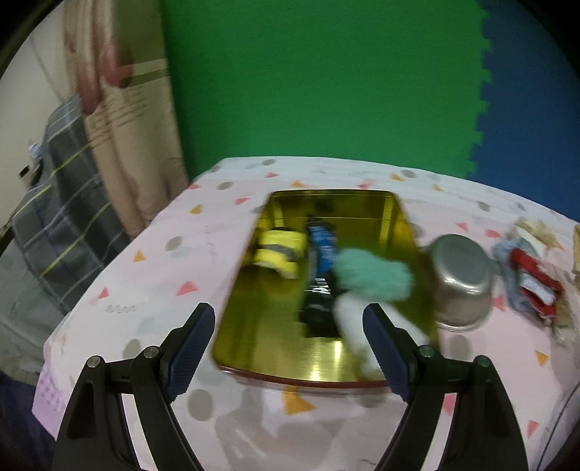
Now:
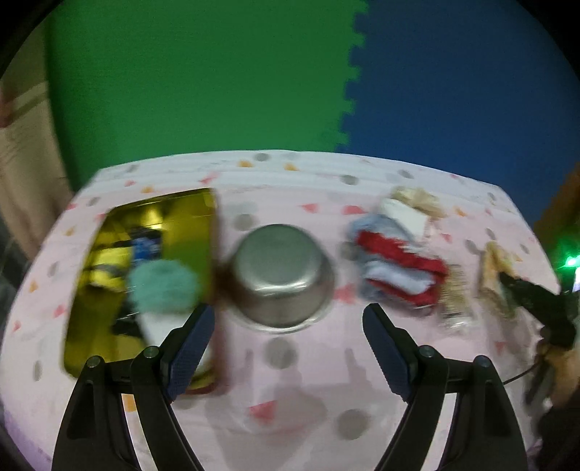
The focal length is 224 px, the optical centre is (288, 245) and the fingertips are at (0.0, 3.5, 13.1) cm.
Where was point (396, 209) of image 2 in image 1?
[527, 235]
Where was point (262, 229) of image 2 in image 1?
[447, 236]
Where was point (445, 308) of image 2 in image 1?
[558, 321]
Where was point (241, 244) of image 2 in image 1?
[432, 247]
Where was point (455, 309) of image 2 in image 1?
[564, 322]
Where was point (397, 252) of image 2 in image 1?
[535, 269]
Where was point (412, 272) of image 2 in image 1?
[545, 288]
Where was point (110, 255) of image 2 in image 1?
[283, 237]
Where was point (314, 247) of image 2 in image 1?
[486, 258]
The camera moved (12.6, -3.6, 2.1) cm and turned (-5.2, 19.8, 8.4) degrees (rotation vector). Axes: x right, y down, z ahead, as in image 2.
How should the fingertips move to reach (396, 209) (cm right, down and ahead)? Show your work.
In image 1: (527, 235)
Lens distortion: too large to triangulate
Estimated depth: about 27.2 cm
Right of the camera: about 14.4 cm
Down from the camera: about -4.9 cm
Offset = (right, down, depth) - fingertips = (14.4, -4.9, 27.2) - (0.0, 3.5, 13.1) = (14.4, -8.4, 14.1) cm
Would the fingertips close on that exact spot? no
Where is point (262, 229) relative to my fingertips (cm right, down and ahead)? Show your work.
In image 1: (447, 236)
Lens distortion: too large to triangulate
Estimated depth: about 23.5 cm
Right of the camera = (x - centre x) * depth / focal length = (262 - 288) * 23.5 / 224 = -2.7 cm
Down from the camera = (y - centre y) * depth / focal length = (229 - 245) * 23.5 / 224 = -1.7 cm
Offset = (right, down, depth) - fingertips = (-2.7, -1.7, 23.5) - (0.0, 3.5, 13.1) = (-2.7, -5.2, 10.4) cm
Would the fingertips close on that exact spot? no
